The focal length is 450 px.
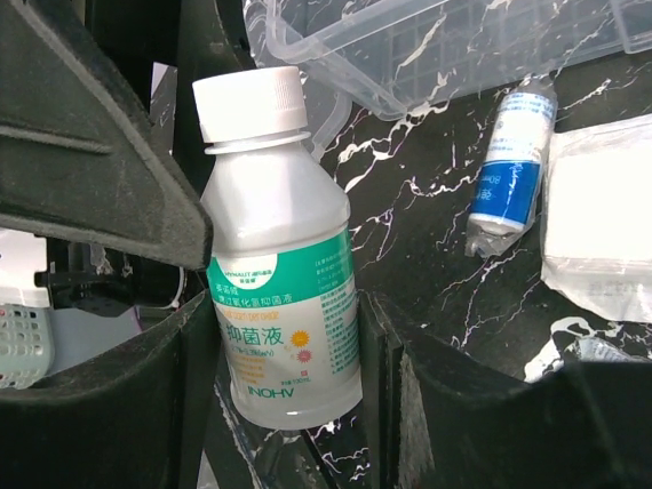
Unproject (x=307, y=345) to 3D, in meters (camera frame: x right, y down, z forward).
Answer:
(-0.005, 0.027, 0.121)

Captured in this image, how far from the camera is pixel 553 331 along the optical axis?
26.6 cm

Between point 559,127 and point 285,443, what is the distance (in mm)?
320

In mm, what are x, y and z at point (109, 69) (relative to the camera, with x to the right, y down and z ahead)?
(-52, -42, 107)

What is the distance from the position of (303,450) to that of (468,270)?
20.3 centimetres

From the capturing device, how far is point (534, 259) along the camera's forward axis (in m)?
0.279

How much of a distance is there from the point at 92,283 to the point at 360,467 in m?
0.271

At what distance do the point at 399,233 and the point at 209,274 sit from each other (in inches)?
9.25

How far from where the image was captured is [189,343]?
0.323 ft

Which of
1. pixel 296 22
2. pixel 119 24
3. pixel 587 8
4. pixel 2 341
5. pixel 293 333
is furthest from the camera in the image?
pixel 2 341

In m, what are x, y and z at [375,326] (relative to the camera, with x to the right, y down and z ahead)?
(0.012, 0.020, 0.108)

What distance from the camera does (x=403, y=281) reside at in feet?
1.095

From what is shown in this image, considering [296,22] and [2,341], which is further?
[2,341]

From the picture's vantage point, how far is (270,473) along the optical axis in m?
0.388

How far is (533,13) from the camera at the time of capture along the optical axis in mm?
231

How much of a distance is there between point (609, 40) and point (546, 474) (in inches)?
11.48

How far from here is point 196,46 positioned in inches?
6.73

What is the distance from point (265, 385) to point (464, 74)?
9.84 inches

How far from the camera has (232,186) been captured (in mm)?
114

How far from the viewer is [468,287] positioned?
0.992 ft

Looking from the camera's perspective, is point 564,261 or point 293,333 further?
point 564,261

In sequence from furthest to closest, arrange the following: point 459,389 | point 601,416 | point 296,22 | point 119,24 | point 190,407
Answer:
1. point 296,22
2. point 119,24
3. point 190,407
4. point 459,389
5. point 601,416

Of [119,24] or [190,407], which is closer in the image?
[190,407]
